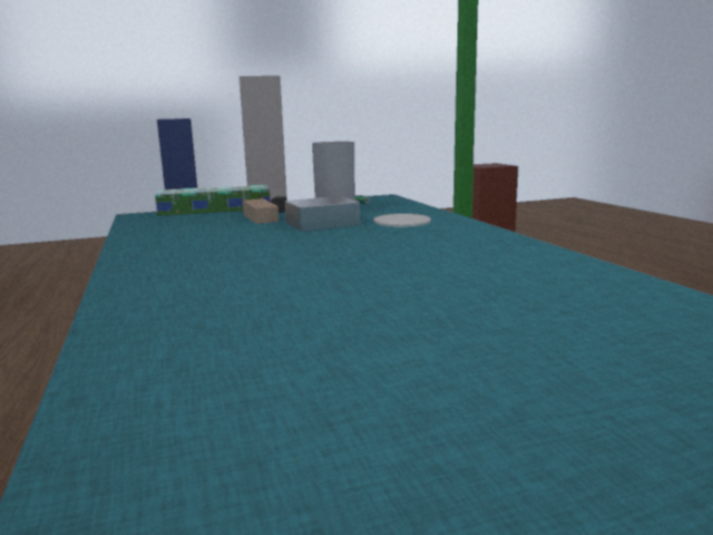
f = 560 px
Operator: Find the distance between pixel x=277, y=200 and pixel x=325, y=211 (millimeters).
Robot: 200
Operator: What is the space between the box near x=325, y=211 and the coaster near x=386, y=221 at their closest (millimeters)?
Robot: 31
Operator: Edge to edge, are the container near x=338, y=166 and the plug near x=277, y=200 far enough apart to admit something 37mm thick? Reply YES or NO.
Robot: YES
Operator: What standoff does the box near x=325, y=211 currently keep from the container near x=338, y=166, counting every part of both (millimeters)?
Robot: 11
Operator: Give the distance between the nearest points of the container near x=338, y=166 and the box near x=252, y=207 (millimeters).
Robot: 81
